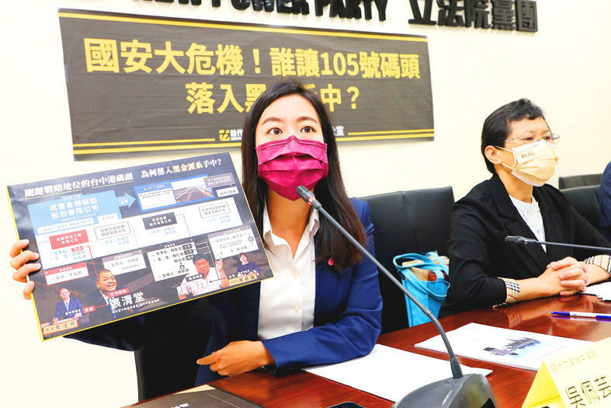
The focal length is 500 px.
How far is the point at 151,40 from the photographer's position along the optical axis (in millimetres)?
2355

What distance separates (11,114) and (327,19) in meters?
1.70

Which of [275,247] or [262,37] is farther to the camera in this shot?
[262,37]

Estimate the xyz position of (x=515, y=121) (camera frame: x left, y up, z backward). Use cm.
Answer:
(-81, 32, -191)

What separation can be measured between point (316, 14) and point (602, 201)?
1766mm

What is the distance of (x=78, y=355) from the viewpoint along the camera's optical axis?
2248 millimetres

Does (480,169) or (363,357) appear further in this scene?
(480,169)

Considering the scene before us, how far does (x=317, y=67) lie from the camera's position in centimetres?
280

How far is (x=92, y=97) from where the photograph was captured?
2.23m

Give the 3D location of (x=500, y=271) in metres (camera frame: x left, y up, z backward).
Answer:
(-0.70, -0.24, -1.79)

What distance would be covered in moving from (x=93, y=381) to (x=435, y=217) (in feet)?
5.68

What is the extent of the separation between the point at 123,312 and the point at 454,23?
3.05m

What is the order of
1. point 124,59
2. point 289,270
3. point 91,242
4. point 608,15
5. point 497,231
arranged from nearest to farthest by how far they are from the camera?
point 91,242 < point 289,270 < point 497,231 < point 124,59 < point 608,15

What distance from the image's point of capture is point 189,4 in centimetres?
246

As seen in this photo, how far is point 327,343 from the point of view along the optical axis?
3.72ft

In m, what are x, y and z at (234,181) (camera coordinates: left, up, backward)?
(0.16, 0.05, -1.16)

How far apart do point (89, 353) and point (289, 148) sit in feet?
5.29

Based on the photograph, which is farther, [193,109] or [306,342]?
[193,109]

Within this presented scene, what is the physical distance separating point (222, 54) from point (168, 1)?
0.35 meters

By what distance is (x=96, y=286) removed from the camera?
97 cm

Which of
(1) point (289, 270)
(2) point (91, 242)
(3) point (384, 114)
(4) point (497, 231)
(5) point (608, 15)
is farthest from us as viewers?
(5) point (608, 15)

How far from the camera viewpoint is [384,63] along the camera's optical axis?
3020mm

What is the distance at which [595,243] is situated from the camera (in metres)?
1.95
